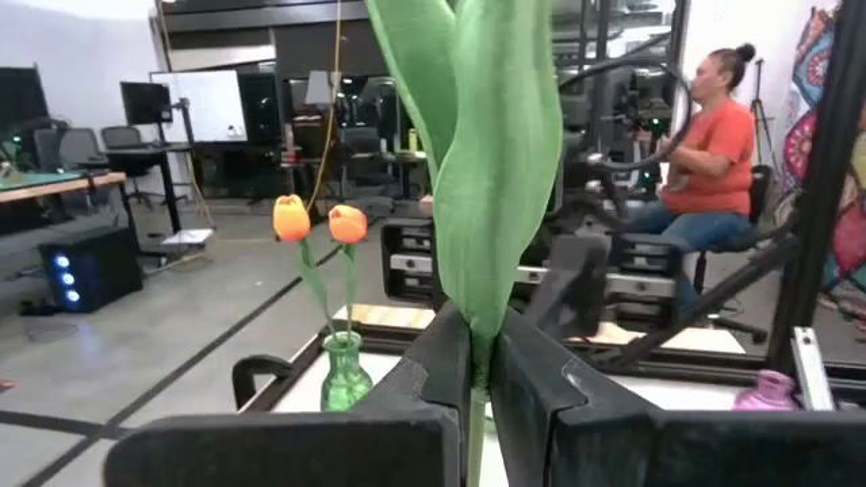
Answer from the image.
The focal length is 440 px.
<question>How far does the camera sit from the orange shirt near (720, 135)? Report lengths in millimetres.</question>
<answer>Approximately 1989 millimetres.</answer>
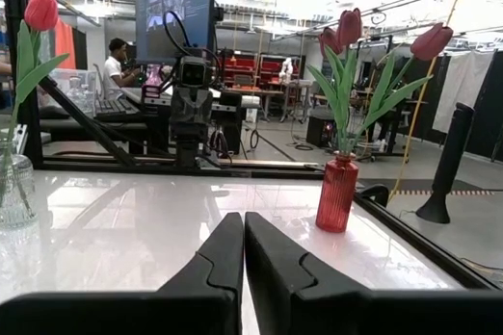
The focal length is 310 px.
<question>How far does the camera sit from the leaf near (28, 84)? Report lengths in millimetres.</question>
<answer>Approximately 442 millimetres.</answer>
